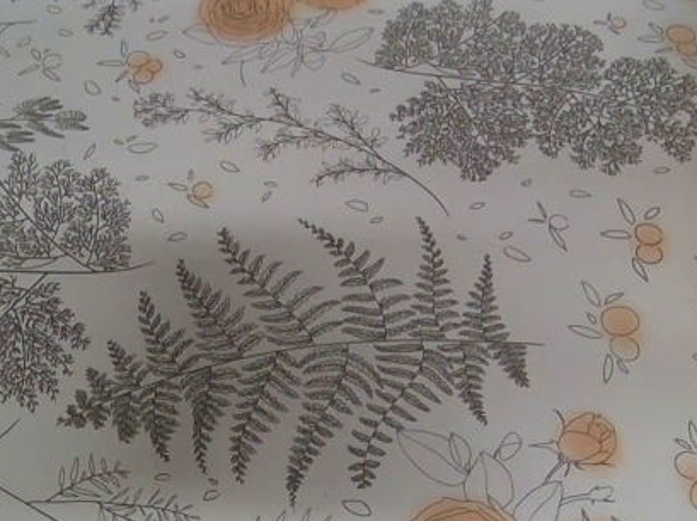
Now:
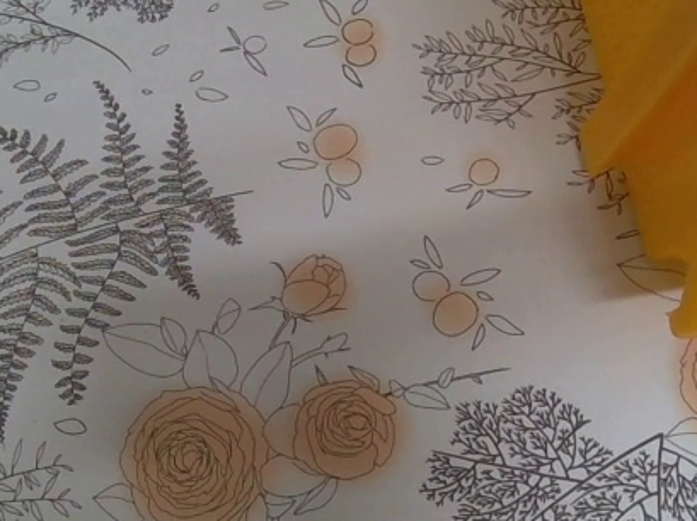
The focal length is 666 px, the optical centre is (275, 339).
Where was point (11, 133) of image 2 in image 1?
[337, 241]
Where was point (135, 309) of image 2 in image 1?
[428, 419]
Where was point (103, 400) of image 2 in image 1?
[389, 492]
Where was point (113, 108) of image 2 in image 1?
[430, 243]
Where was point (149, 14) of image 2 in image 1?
[470, 174]
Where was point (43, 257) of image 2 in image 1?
[352, 354]
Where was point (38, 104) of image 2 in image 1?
[365, 223]
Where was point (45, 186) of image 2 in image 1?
[362, 293]
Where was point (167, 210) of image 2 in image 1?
[467, 342]
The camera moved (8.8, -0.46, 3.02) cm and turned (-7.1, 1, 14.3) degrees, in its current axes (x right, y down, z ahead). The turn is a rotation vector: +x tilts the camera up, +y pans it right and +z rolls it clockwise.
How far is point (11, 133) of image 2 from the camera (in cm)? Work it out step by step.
Same point in image 1: (337, 241)
Lens distortion: small
Corrected for the turn = (337, 241) rotated by (7.1, -1, -14.3) degrees = (290, 144)
Shift in x = 290 - 11 = 279 px
Pixels from centre = 290 - 275 = 15 px
Depth = (focal length * move right - pixels from centre * move ahead) / shift = (666 * 8.8 - 15 * 3.02) / 279 = (5860.8 - 45.3) / 279 = 5815.5 / 279 = 20.8 cm
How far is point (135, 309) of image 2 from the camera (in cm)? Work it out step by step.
Same point in image 1: (428, 419)
Lens distortion: small
Corrected for the turn = (428, 419) rotated by (7.1, -1, -14.3) degrees = (420, 298)
Shift in x = 420 - 135 = 285 px
Pixels from centre = 420 - 275 = 145 px
Depth = (focal length * move right - pixels from centre * move ahead) / shift = (666 * 8.8 - 145 * 3.02) / 285 = (5860.8 - 437.9) / 285 = 5422.9 / 285 = 19.0 cm
